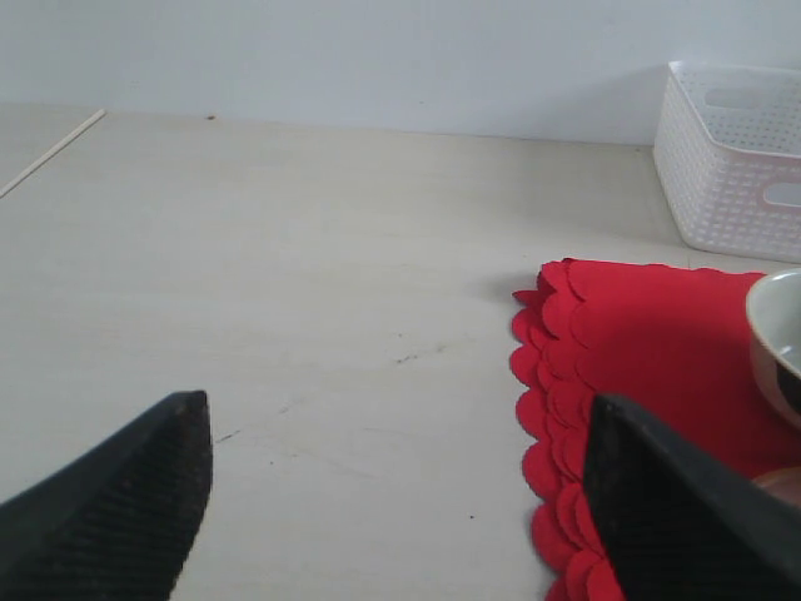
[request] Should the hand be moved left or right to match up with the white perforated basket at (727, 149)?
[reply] Right.
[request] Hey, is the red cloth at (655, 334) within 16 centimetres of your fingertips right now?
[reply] No.
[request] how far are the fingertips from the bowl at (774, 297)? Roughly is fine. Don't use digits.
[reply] Twenty-eight centimetres.
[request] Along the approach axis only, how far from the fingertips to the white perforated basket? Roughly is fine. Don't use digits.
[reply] Thirty centimetres.
